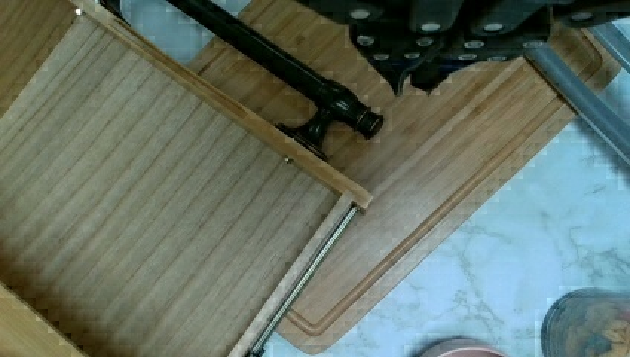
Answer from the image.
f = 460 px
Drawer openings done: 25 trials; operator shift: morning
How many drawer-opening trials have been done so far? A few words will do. 25 trials
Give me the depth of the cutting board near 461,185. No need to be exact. About 42 centimetres.
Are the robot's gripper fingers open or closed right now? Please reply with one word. Closed
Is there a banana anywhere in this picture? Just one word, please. No
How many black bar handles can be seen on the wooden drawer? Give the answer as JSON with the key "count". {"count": 1}
